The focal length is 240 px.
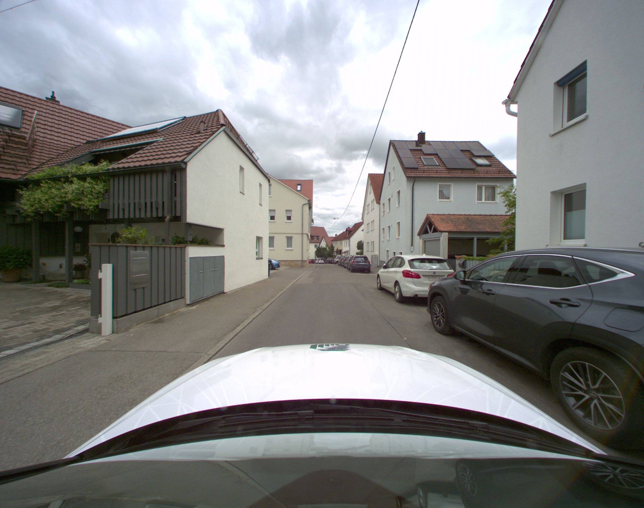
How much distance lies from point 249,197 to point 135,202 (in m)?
4.55

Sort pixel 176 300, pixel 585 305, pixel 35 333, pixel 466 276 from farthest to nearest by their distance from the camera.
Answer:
pixel 176 300 > pixel 35 333 > pixel 466 276 > pixel 585 305

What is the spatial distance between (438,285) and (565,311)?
234 centimetres

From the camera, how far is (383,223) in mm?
26235

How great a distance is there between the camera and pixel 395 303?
7.63 m

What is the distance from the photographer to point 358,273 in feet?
63.6

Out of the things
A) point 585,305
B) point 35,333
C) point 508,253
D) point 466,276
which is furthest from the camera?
point 35,333

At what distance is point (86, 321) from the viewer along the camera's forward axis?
488 centimetres

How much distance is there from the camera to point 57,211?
765 centimetres

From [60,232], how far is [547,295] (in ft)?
51.1

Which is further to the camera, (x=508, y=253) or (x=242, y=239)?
(x=242, y=239)

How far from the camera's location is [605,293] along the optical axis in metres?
2.08

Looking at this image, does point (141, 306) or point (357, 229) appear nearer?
point (141, 306)

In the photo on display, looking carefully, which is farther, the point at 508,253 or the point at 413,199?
the point at 413,199

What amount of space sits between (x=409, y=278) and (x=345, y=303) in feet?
6.86

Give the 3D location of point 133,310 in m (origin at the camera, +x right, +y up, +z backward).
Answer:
(-3.82, -1.14, -4.78)

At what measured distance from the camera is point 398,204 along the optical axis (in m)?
21.6

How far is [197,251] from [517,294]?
7122 millimetres

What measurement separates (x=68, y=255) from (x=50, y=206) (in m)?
1.78

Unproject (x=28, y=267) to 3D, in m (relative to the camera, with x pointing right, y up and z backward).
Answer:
(-11.39, -0.56, -9.23)

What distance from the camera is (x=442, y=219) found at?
14.4 meters

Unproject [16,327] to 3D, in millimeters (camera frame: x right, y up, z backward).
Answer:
(-5875, -1398, -4561)

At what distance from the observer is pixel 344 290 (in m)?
10.0
